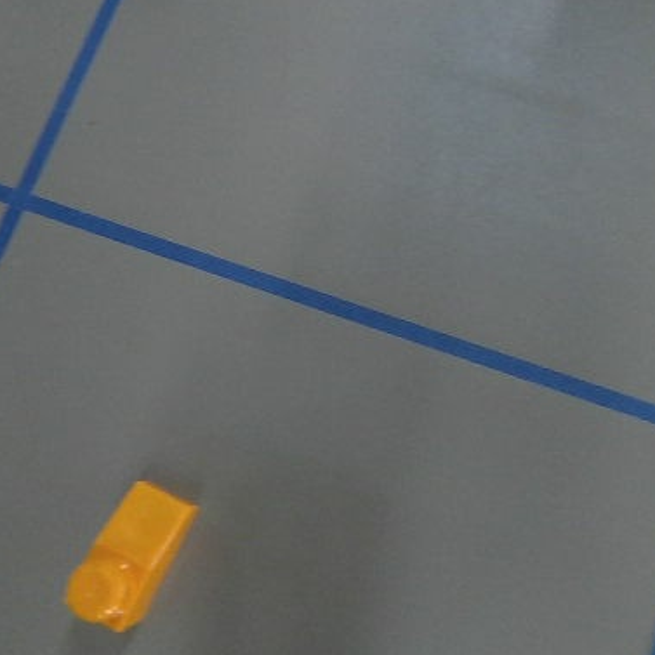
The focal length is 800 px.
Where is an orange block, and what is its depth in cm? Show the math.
Position in the image: (112, 589)
Opposite edges: (94, 622), (162, 491)
Size in pixels = √((162 - 94)² + (622 - 491)²) = 148 px
Actual size ≈ 6.7 cm
Distance = focal length · actual size / size in pixels = 800 · 6.7 / 148 = 36.2 cm
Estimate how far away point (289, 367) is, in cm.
43.4
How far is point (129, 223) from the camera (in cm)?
45.5
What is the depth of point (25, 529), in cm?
41.9
